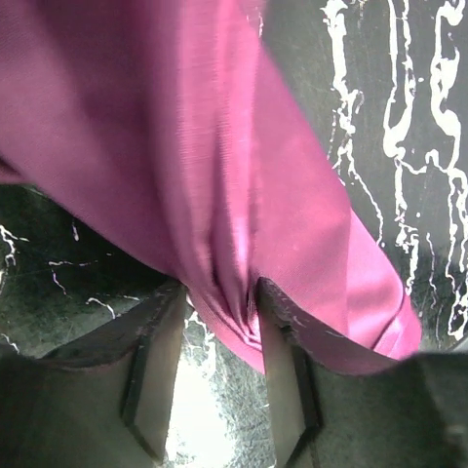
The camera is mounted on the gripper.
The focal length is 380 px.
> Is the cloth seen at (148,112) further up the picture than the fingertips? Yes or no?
yes
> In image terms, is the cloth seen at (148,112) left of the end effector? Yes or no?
yes
